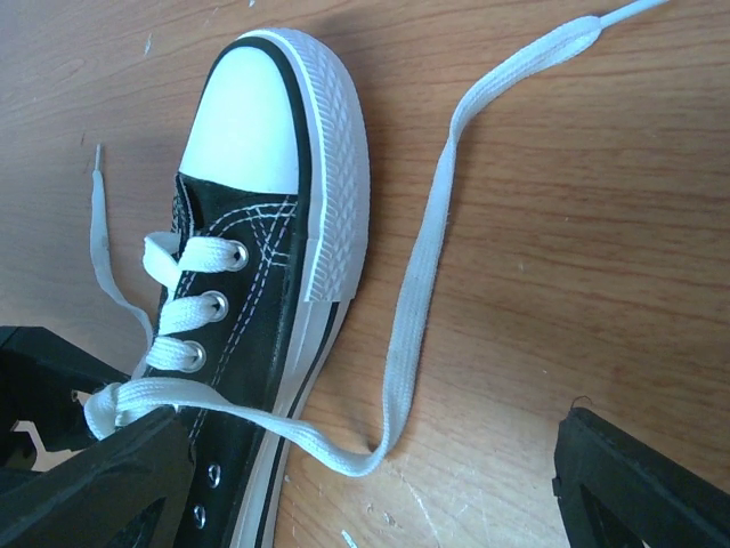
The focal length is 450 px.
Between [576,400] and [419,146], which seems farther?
[419,146]

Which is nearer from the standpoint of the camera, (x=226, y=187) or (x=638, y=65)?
(x=638, y=65)

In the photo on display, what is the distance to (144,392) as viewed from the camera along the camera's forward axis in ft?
0.411

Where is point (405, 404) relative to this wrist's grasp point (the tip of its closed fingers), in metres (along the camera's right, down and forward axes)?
(0.012, 0.008, 0.047)

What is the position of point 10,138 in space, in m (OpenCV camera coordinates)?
(-0.347, -0.131, 0.432)

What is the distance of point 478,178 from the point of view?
135mm

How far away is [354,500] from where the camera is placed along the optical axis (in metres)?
0.154

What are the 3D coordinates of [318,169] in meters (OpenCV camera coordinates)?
(-0.013, -0.029, 0.127)

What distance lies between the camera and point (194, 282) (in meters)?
0.138

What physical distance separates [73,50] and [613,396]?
427 mm

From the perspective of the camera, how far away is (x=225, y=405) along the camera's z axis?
0.126 metres

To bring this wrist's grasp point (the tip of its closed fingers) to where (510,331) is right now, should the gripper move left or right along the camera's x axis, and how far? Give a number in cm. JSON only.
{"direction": "right", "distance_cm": 4.0}

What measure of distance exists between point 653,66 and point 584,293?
58 mm

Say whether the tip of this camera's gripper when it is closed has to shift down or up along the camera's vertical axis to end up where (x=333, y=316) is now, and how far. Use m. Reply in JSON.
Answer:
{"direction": "up", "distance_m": 0.020}

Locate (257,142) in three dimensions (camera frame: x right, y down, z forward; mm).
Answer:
(-32, -39, 132)

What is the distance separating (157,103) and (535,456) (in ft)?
0.861

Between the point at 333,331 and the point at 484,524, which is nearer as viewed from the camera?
the point at 484,524

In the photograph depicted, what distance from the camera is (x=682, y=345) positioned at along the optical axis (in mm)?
102

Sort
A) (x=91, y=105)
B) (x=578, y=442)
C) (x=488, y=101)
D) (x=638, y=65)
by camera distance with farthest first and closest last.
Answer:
1. (x=91, y=105)
2. (x=488, y=101)
3. (x=638, y=65)
4. (x=578, y=442)

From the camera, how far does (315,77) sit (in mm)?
128

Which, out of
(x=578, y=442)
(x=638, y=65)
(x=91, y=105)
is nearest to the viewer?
(x=578, y=442)

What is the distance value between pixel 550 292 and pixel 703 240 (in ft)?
0.117

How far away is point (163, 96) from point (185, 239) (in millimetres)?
152

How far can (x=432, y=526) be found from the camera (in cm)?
13.6

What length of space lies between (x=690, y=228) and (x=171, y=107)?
0.817 feet

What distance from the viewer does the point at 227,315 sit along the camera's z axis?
0.447 feet

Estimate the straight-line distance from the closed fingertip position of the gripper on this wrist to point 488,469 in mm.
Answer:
52
